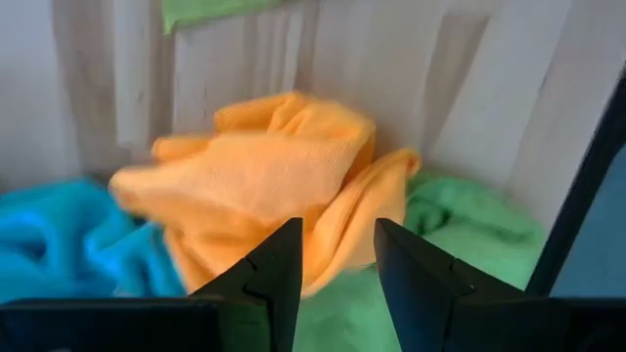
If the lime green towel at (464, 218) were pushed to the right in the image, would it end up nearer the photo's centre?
no
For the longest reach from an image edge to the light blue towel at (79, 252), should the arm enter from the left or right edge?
right
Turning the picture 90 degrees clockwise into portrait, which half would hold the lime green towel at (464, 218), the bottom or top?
bottom
